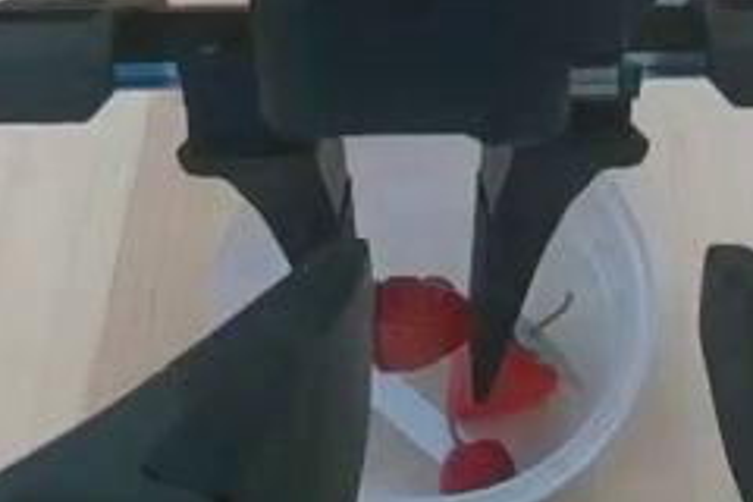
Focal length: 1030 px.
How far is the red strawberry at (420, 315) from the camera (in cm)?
25.4
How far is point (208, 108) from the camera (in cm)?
20.2
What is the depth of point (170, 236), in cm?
34.7
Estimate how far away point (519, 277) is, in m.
0.230
